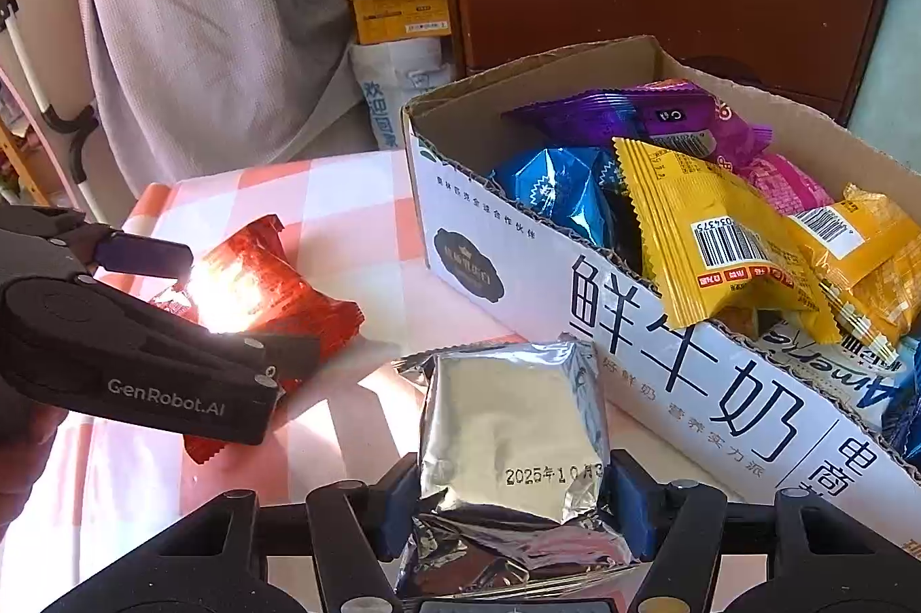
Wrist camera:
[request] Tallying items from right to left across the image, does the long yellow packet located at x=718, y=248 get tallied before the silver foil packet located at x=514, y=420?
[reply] yes
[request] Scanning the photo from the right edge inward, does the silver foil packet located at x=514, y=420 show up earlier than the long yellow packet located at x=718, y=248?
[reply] no
